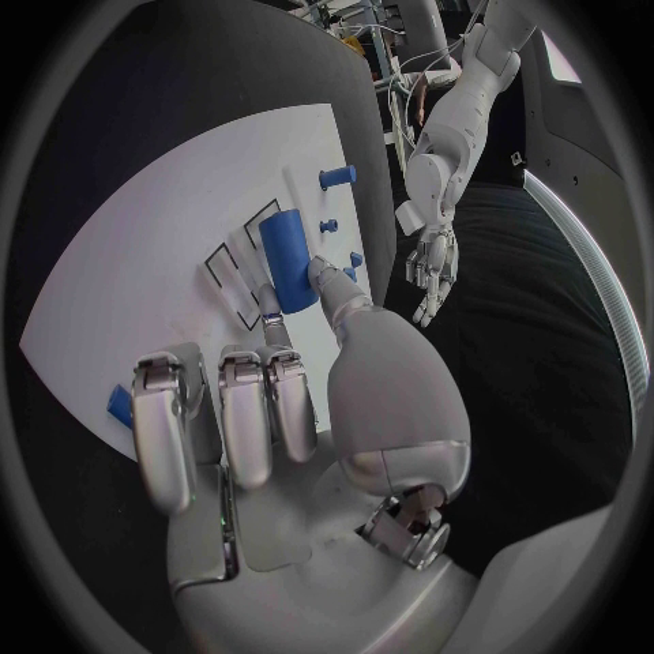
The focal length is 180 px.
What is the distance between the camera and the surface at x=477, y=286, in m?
0.817 m

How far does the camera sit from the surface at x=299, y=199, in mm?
176 mm

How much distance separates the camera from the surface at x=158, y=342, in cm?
8.7 cm

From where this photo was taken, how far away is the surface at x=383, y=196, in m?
0.478 m

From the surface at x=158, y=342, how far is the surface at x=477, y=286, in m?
1.237 m

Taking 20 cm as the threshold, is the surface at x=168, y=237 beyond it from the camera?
No

